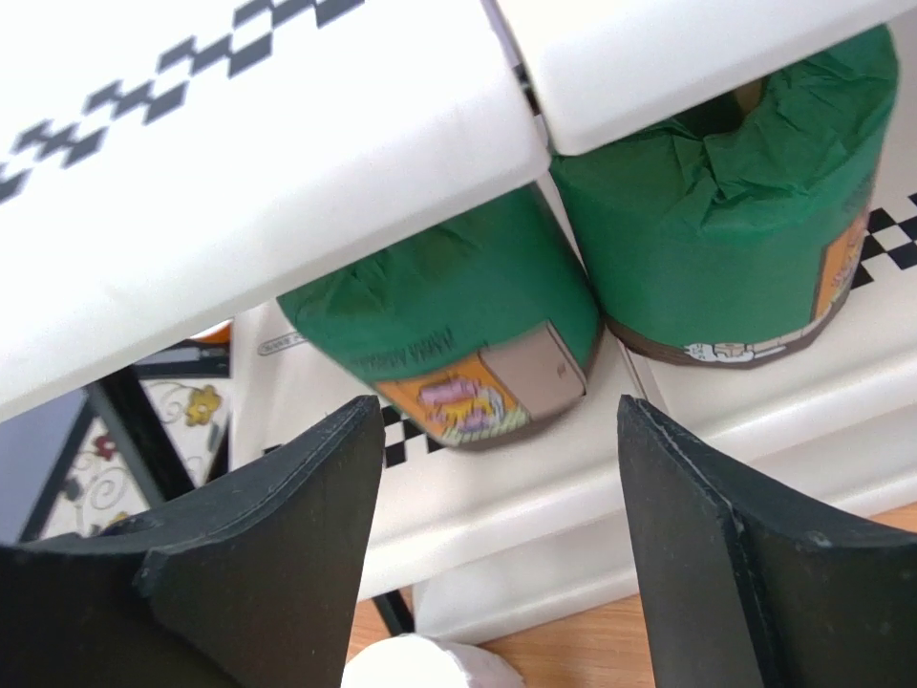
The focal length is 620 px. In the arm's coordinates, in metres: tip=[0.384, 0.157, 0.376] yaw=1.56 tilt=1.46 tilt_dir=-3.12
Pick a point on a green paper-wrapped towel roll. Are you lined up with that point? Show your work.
Green paper-wrapped towel roll: pixel (717, 204)
Where the gripper would land if lowered straight down: (606, 546)
Gap right in the picture: about 0.064 m
Gap up in the picture: about 0.074 m
Picture right, in the arm's axes = (cos(yaw), sin(yaw)) = (cos(1.56), sin(1.56)) = (0.011, 1.000)
Picture up, in the arm's axes = (-sin(yaw), cos(yaw)) = (-1.000, 0.011)
Move = gap right * picture right + gap up * picture up = 0.064 * (0.011, 1.000) + 0.074 * (-1.000, 0.011) = (-0.073, 0.065) m
New position = tip + move = (0.384, 0.157) + (-0.073, 0.065) = (0.311, 0.222) m
Length of the move = sqrt((-0.073)^2 + 0.065^2) = 0.098 m
Lined up (within 0.02 m)? 0.098 >= 0.02, so no
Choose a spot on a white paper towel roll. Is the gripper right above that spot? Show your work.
White paper towel roll: pixel (407, 660)
Where the gripper would land if lowered straight down: (606, 546)
Gap right in the picture: about -0.148 m
Gap up in the picture: about -0.029 m
Picture right, in the arm's axes = (cos(yaw), sin(yaw)) = (cos(1.56), sin(1.56)) = (0.011, 1.000)
Picture up, in the arm's axes = (-sin(yaw), cos(yaw)) = (-1.000, 0.011)
Move = gap right * picture right + gap up * picture up = -0.148 * (0.011, 1.000) + (-0.029) * (-1.000, 0.011) = (0.027, -0.148) m
New position = tip + move = (0.384, 0.157) + (0.027, -0.148) = (0.411, 0.009) m
Length of the move = sqrt(0.027^2 + (-0.148)^2) = 0.150 m
Lined up (within 0.02 m)? 0.150 >= 0.02, so no
